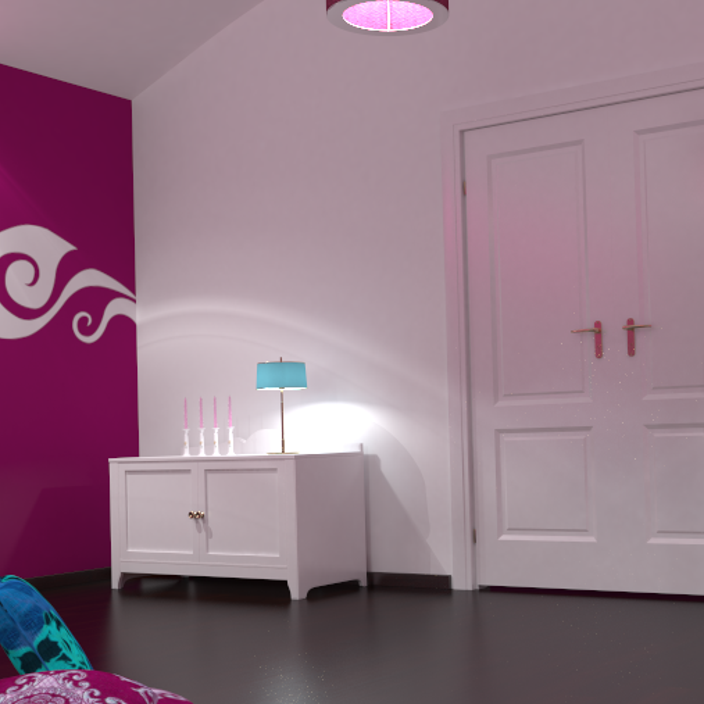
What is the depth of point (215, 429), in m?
5.812
